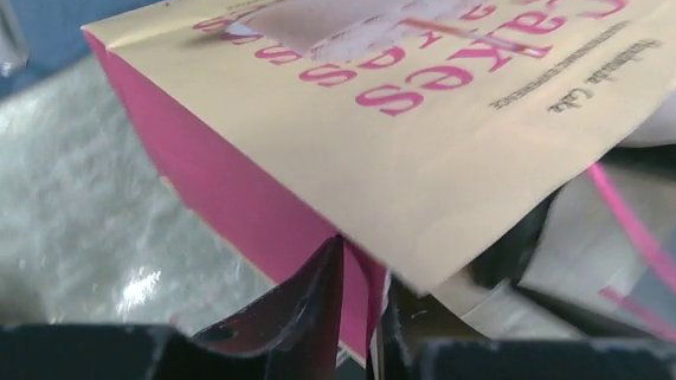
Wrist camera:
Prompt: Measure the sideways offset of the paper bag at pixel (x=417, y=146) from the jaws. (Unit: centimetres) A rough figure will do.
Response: Right by 2 centimetres.

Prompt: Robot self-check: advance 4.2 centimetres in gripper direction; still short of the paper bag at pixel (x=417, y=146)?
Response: Nope.

